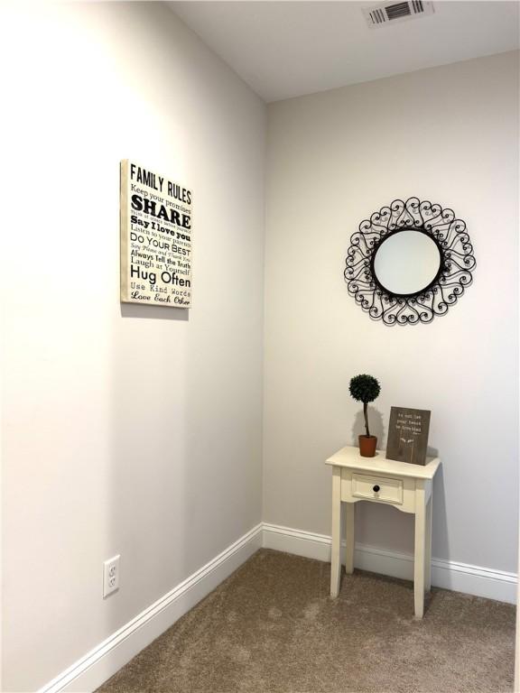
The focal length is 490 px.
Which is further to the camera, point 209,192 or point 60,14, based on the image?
point 209,192

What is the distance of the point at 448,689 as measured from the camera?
165 centimetres

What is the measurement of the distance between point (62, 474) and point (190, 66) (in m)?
1.68

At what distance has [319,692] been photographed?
1621mm

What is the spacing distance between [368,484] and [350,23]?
191 cm

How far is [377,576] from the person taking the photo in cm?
242

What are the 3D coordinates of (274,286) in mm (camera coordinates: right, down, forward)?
(81, -328, 2691)

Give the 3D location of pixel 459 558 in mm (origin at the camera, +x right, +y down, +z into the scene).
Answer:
(932, 986, 2297)

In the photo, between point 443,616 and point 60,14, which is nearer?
point 60,14

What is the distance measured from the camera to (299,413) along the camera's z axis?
265 cm

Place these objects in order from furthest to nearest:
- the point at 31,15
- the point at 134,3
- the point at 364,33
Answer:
the point at 364,33, the point at 134,3, the point at 31,15

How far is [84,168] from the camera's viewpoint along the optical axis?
1556mm

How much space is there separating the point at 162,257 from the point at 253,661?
1510 mm

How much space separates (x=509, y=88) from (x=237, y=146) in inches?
48.9

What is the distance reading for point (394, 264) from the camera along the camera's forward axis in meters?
2.37

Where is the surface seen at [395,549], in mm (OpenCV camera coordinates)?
(670, 999, 2430)

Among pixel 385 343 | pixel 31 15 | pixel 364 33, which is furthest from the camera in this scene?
pixel 385 343

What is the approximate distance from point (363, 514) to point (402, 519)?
194 millimetres

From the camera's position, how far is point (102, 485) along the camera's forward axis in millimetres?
1657

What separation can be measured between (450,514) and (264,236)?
1.69m

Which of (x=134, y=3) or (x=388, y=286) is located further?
(x=388, y=286)

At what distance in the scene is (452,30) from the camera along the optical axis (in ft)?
6.61

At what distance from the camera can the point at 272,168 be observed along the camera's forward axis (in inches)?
106
